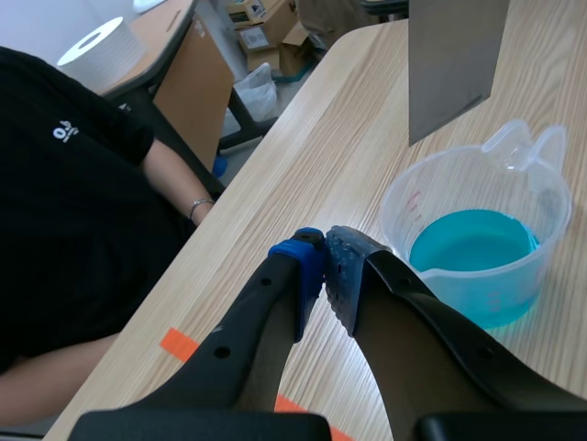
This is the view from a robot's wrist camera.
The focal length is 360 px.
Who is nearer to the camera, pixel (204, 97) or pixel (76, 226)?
pixel (76, 226)
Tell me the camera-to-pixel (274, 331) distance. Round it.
8 centimeters
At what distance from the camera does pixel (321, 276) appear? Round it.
12 centimeters
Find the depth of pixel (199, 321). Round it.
34 centimeters
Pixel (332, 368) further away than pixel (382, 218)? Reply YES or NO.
YES
